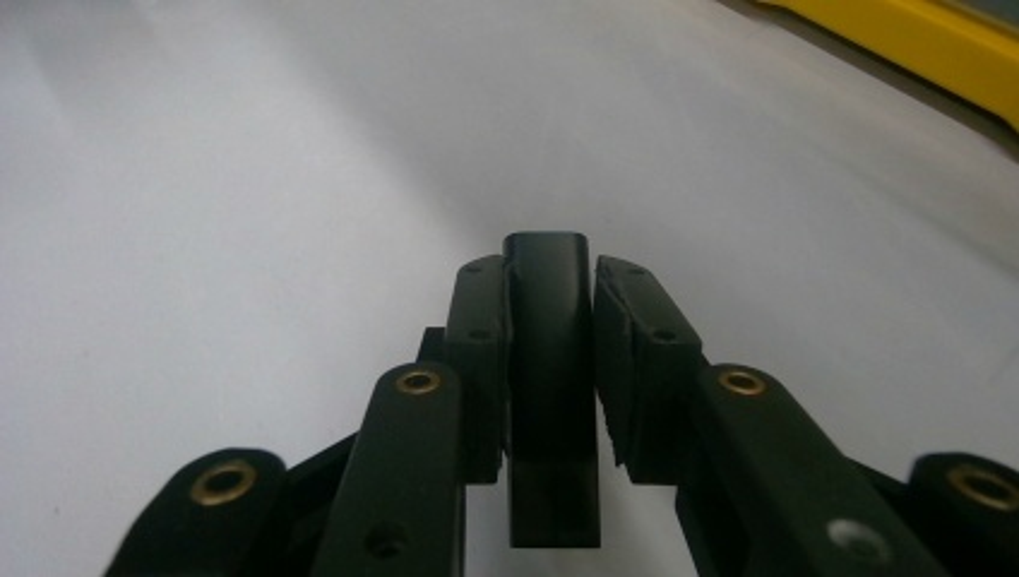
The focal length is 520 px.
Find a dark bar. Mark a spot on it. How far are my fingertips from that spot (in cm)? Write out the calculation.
Where the fingertips would meet: pixel (549, 318), depth ≈ 11.2 cm
Dark bar: pixel (553, 441), depth ≈ 8.8 cm
Ahead = object depth − fingertip depth = 8.8 − 11.2 = -2.4 cm
Right of the fingertips ≈ -0.1 cm
Down from the fingertips ≈ 1.9 cm
Straight-line distance = √(ahead² + right² + down²) = √((-2.4)² + (-0.1)² + 1.9²) = 3.1 cm
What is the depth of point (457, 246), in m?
0.14
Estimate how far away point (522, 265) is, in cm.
9.7
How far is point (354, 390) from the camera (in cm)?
12.4
